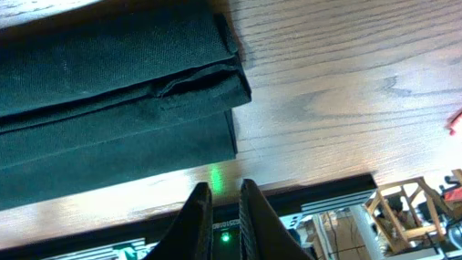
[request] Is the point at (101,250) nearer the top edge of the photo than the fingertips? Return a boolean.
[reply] False.
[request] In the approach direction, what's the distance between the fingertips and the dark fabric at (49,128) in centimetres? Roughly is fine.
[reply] 7 centimeters.
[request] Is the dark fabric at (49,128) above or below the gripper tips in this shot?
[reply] Above.
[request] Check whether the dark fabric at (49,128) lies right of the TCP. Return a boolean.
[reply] False
